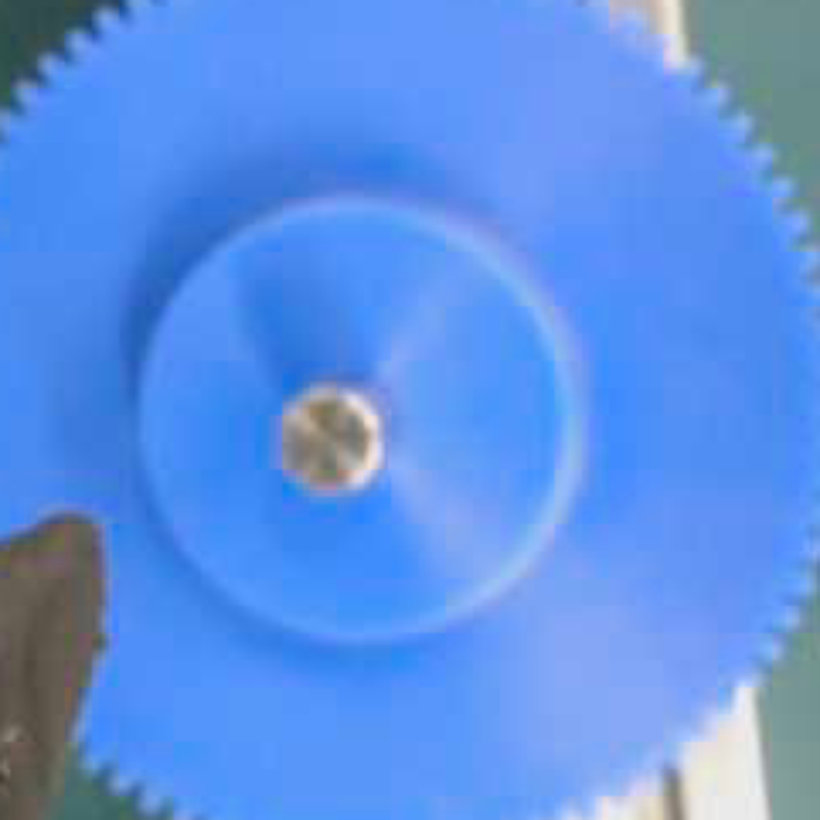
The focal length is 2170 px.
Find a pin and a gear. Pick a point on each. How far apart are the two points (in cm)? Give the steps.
Pin: pixel (324, 437), depth ~ 24.3 cm
Gear: pixel (382, 403), depth ~ 25.4 cm
Offset in the image plane ~ 0.7 cm
Depth offset = 25.4 - 24.3 = 1.1 cm
Straight-line distance = sqrt(offset in the image plane**2 + depth offset**2) = sqrt(0.7**2 + 1.1**2) = 1.3 cm
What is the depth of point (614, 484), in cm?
26.3
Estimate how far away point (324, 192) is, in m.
0.263
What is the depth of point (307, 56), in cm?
26.2
